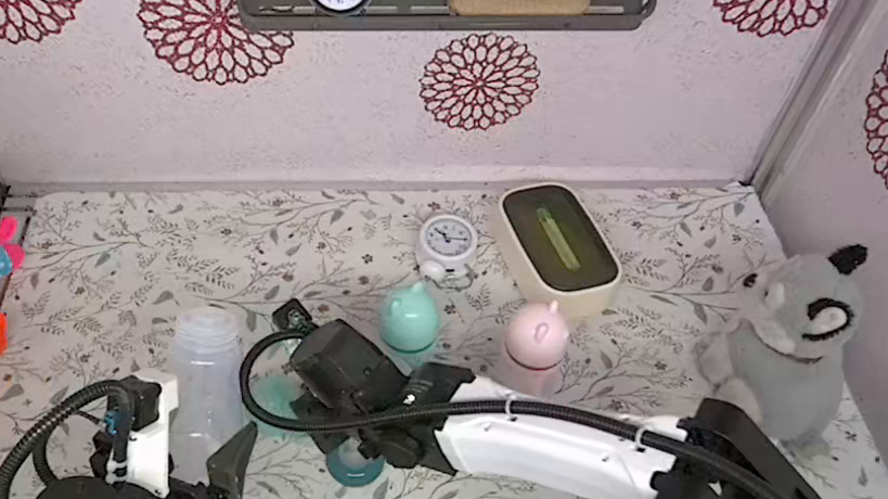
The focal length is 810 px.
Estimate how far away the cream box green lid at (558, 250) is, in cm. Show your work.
Opposite edges: (500, 250), (616, 250)
Physical size ≈ 15.2 cm
Size in the image = 616 − 500 = 116 px
Distance = focal length × physical size / size in the image = 810 × 15.2 / 116 = 106.1 cm
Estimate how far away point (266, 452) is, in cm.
96.8
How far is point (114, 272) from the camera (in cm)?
113.9
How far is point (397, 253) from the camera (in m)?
1.160
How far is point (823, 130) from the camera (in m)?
1.143
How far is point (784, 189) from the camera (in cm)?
124.1
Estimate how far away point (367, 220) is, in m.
1.200
